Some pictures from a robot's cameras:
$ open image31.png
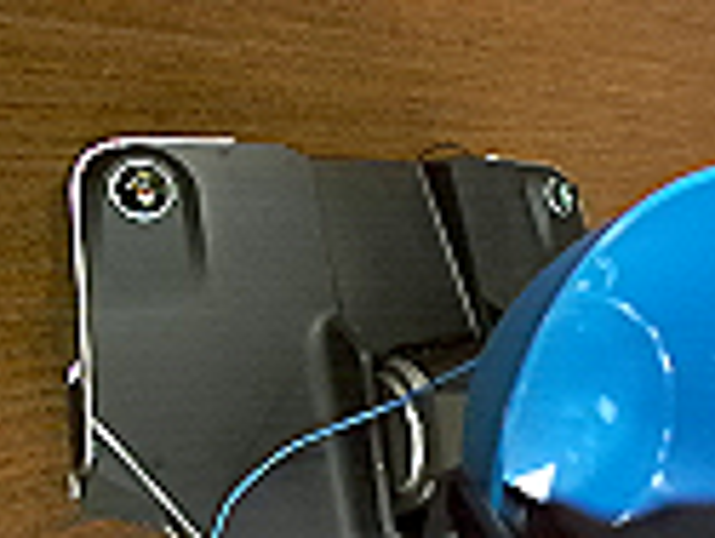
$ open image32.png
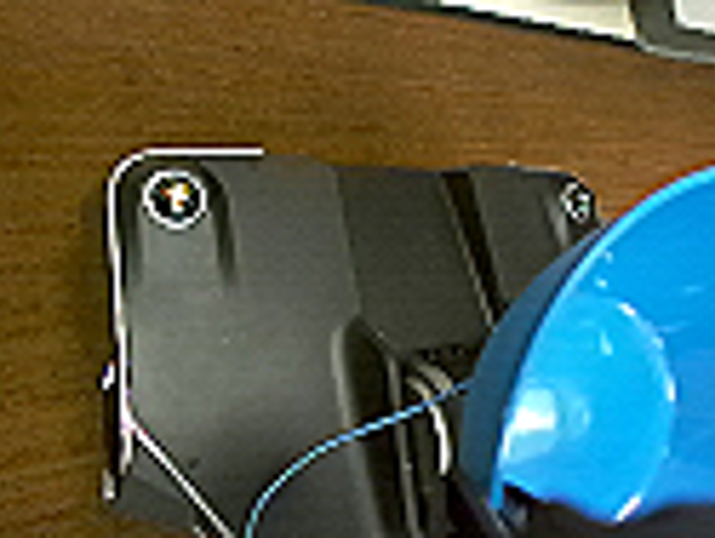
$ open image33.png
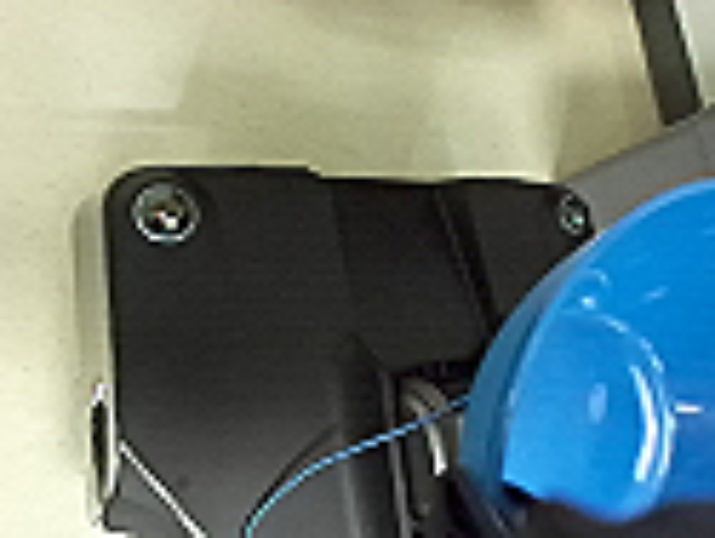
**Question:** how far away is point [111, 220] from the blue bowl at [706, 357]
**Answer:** roughly 445 mm

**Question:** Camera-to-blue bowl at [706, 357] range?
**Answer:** roughly 182 mm

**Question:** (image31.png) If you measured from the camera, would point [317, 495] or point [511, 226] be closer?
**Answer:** point [317, 495]

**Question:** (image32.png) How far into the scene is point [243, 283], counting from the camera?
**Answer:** roughly 494 mm

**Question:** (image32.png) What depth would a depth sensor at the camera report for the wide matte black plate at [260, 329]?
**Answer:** roughly 485 mm

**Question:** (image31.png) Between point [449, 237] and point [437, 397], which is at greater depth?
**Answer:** point [449, 237]

